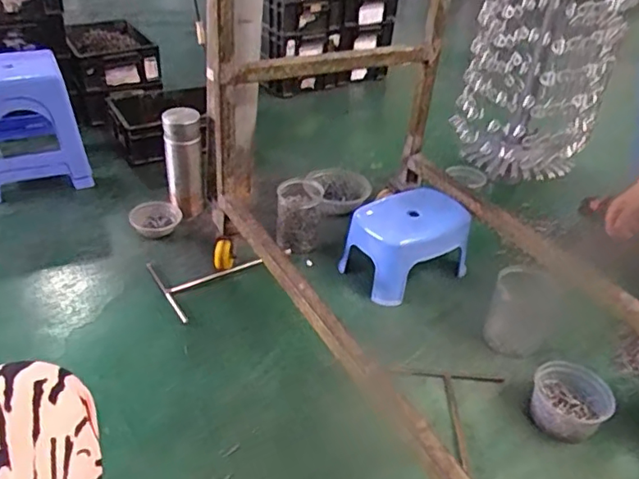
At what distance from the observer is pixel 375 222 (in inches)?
45.63

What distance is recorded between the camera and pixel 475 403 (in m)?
0.956

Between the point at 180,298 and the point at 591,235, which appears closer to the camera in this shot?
the point at 180,298

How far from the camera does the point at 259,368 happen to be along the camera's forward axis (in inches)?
38.28

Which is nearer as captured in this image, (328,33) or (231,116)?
(231,116)

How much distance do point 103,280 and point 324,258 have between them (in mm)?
463

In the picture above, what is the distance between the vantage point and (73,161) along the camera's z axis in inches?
52.84

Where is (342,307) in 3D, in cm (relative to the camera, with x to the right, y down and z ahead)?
(4.5, 13.9, 115.0)

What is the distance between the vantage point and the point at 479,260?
1.298 meters

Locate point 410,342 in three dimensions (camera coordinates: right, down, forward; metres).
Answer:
(0.167, 0.191, 1.060)

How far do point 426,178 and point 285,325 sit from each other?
1.753 feet

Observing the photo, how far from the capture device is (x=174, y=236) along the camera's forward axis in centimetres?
125.8

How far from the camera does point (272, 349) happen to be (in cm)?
101.1

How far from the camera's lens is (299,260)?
125.2 centimetres

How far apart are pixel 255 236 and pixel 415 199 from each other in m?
0.376

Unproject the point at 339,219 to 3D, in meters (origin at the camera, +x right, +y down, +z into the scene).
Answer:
(0.044, -0.047, 1.312)

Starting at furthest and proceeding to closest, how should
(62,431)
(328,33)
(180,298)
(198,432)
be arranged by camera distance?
(328,33) > (180,298) > (198,432) > (62,431)

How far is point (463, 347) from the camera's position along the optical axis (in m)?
1.053

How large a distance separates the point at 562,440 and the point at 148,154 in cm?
118.6

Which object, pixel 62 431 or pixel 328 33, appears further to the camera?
pixel 328 33

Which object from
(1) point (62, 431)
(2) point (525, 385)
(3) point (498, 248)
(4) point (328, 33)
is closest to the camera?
(1) point (62, 431)

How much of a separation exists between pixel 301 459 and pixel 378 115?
56.49 inches

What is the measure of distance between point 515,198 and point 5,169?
1331 mm
